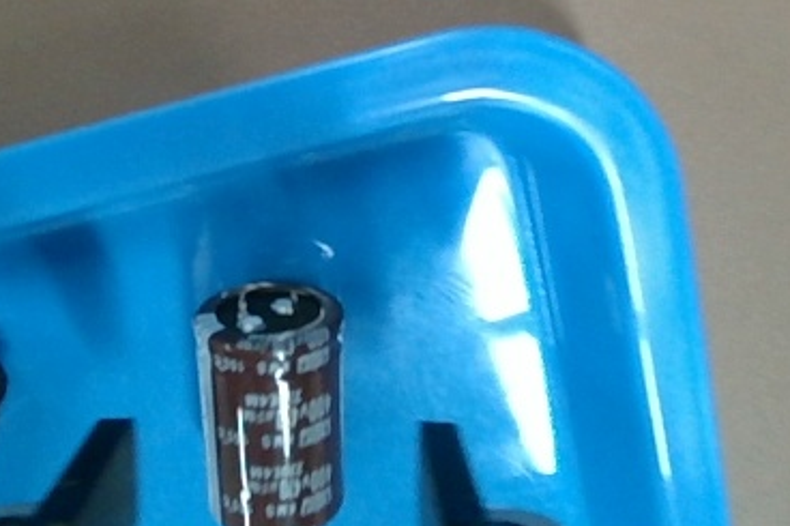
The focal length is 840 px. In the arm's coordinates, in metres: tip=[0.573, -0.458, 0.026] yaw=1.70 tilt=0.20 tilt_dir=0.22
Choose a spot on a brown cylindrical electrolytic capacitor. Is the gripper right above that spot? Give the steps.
Brown cylindrical electrolytic capacitor: at (271, 406)
Going straight down, the gripper lands at: (274, 493)
Gap right in the picture ≈ 0.001 m
Gap up in the picture ≈ 0.020 m
Picture right, in the arm's axes = (cos(yaw), sin(yaw)) = (cos(1.70), sin(1.70)) = (-0.129, 0.992)
Picture up, in the arm's axes = (-sin(yaw), cos(yaw)) = (-0.992, -0.129)
Move = gap right × picture right + gap up × picture up = 0.001 × (-0.129, 0.992) + 0.020 × (-0.992, -0.129) = (-0.020, -0.002) m
Target = tip + move = (0.573, -0.458) + (-0.020, -0.002) = (0.553, -0.460) m
Distance to move = √((-0.020)² + (-0.002)²) = 0.02010 m
Lined up (within 0.02 m)? 0.02010 ≥ 0.02, so no
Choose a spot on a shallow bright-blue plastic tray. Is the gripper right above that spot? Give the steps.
Shallow bright-blue plastic tray: at (642, 299)
Going straight down, the gripper lands at: (274, 493)
Gap right in the picture ≈ 0.070 m
Gap up in the picture ≈ 0.040 m
Picture right, in the arm's axes = (cos(yaw), sin(yaw)) = (cos(1.70), sin(1.70)) = (-0.129, 0.992)
Picture up, in the arm's axes = (-sin(yaw), cos(yaw)) = (-0.992, -0.129)
Move = gap right × picture right + gap up × picture up = 0.070 × (-0.129, 0.992) + 0.040 × (-0.992, -0.129) = (-0.049, 0.064) m
Target = tip + move = (0.573, -0.458) + (-0.049, 0.064) = (0.524, -0.394) m
Distance to move = √((-0.049)² + 0.064²) = 0.081 m
Lined up (within 0.02 m)? 0.081 ≥ 0.02, so no
